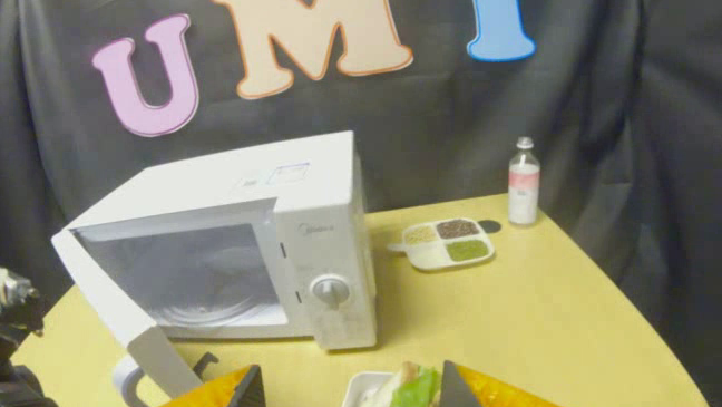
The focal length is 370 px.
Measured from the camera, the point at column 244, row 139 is 0.727 meters away.
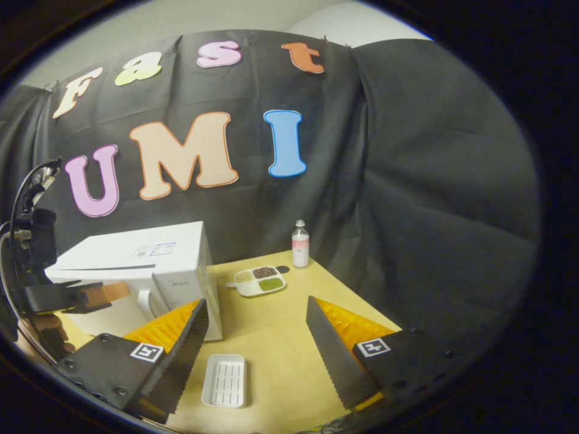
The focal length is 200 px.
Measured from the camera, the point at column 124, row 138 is 0.436 meters away.
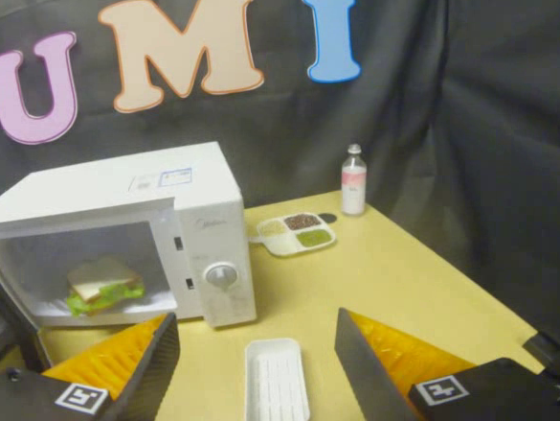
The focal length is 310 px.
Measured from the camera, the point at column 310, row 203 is 0.815 meters away.
